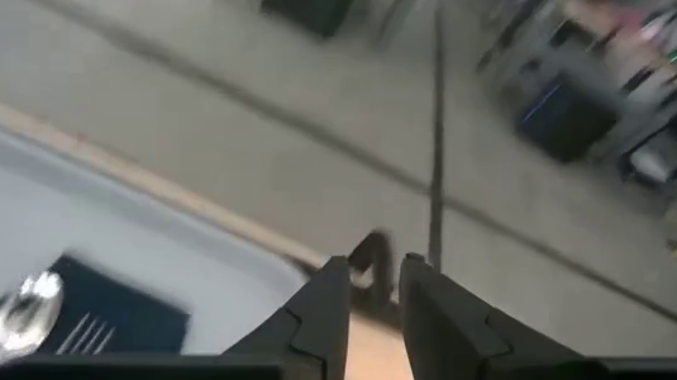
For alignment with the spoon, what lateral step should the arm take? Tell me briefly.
I'd say 8.8 inches left.
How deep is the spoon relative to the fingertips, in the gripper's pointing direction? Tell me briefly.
Still 5.1 inches.
